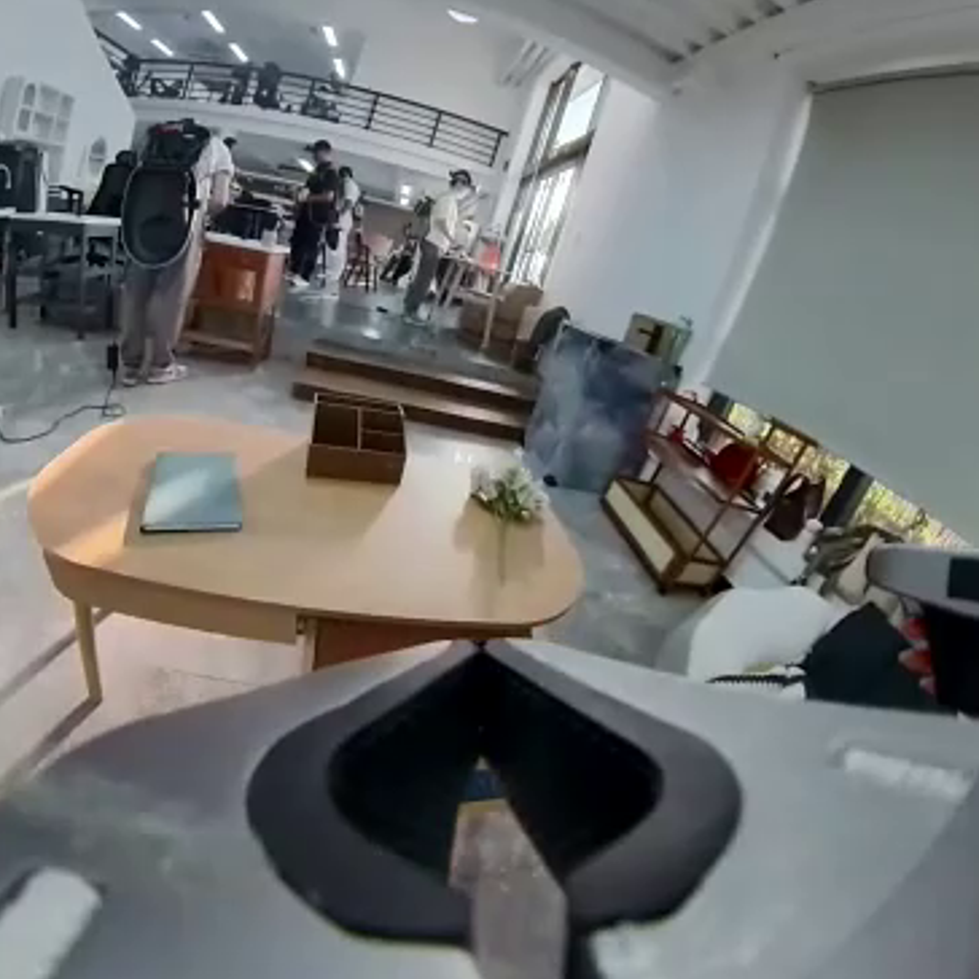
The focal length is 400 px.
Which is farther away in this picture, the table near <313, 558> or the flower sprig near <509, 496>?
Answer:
Looks like the flower sprig.
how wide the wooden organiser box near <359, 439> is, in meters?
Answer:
It's about 0.196 meters across.
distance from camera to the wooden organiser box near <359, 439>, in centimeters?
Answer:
That's 78.5 centimeters.
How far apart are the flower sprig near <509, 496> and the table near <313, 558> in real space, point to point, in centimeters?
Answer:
~39.9 centimeters
